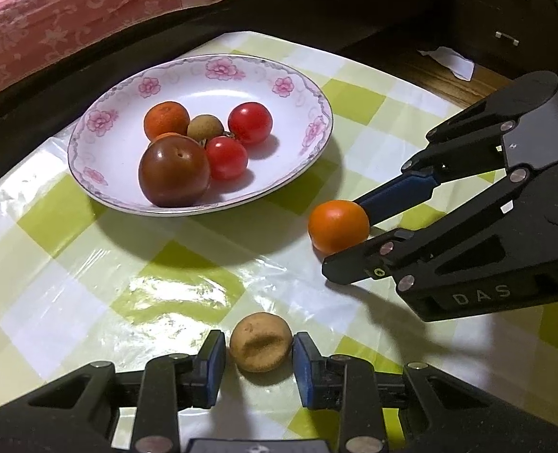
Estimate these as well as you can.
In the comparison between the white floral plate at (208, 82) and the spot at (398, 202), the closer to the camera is the spot at (398, 202).
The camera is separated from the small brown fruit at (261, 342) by 142 millimeters.
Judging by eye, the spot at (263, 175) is 229 millimeters from the camera.
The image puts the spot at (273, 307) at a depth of 180 millimeters.
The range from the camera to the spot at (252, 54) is 346 millimeters.
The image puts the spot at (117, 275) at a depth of 187 millimeters.
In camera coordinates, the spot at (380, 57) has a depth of 1029 millimeters.
